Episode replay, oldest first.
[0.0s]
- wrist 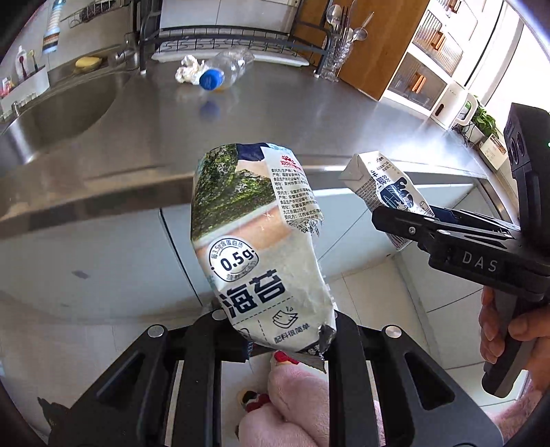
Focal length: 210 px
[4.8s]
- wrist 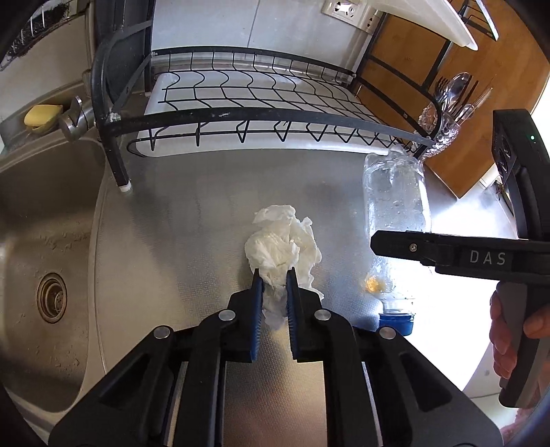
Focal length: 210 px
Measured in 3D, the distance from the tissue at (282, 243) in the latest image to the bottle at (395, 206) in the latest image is 3.6 inches.
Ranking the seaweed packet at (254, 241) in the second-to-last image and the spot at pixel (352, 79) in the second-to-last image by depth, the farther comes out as the spot at pixel (352, 79) in the second-to-last image.
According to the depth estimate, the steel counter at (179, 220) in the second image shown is 6.1 inches from the camera.
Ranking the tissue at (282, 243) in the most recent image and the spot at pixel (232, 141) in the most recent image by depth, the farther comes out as the spot at pixel (232, 141) in the most recent image.
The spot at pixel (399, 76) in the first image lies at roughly 18.2 inches from the camera.
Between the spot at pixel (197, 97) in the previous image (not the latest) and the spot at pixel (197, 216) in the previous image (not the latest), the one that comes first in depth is the spot at pixel (197, 216) in the previous image (not the latest).
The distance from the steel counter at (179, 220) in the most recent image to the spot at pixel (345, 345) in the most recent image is 5.7 inches.
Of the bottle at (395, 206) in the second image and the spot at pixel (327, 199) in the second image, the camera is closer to the bottle at (395, 206) in the second image.
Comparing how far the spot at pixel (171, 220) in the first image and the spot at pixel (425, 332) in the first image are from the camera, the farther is the spot at pixel (425, 332) in the first image.
